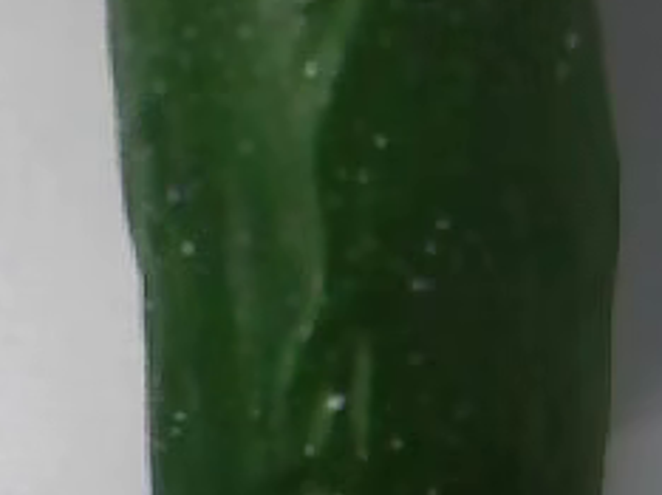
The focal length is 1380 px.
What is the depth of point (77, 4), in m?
0.162
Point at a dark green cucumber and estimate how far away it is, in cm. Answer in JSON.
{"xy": [369, 156], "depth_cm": 10.9}
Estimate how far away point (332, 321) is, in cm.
11.0
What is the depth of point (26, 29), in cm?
16.5
